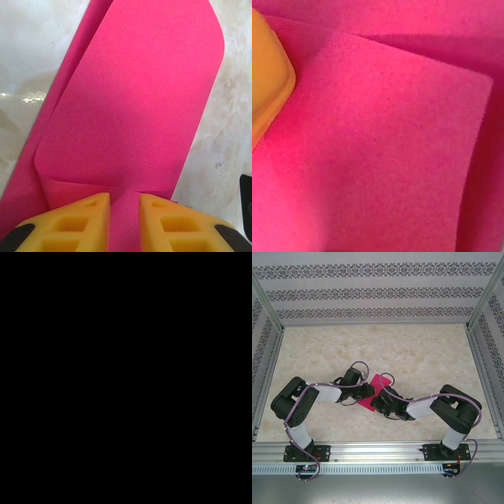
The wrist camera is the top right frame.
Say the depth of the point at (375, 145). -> Roughly 7.4 cm.
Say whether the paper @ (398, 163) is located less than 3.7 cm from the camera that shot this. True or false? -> False.
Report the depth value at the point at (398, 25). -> Roughly 6.8 cm.
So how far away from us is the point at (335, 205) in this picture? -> Roughly 8.4 cm.
